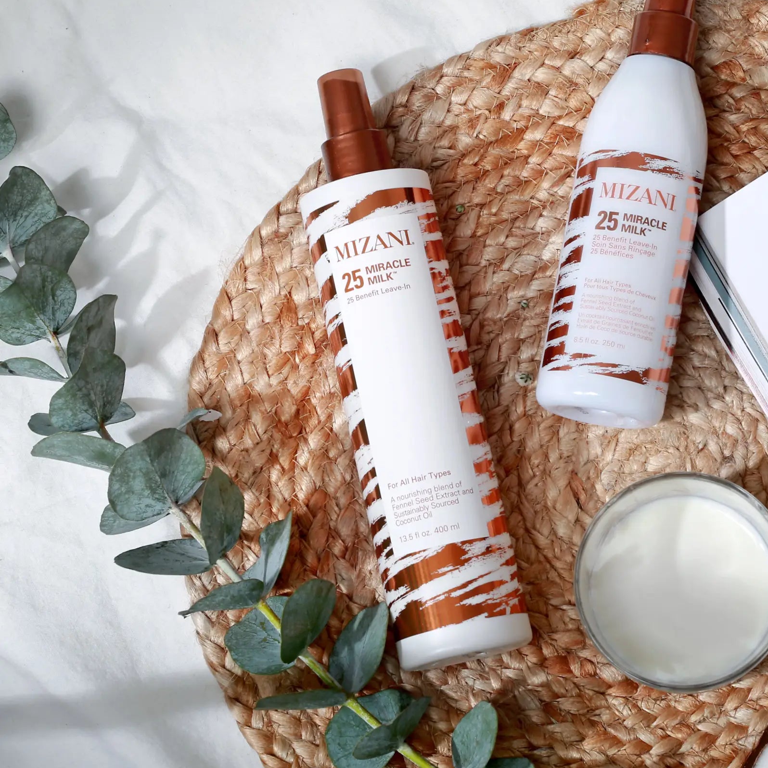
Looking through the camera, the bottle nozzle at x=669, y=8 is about 578 mm away.
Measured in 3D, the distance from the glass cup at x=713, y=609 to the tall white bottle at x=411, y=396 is 150 mm.
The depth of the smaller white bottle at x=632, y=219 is 572 mm.
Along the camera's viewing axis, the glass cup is 573 mm out.
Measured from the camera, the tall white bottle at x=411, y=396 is 571 mm away.
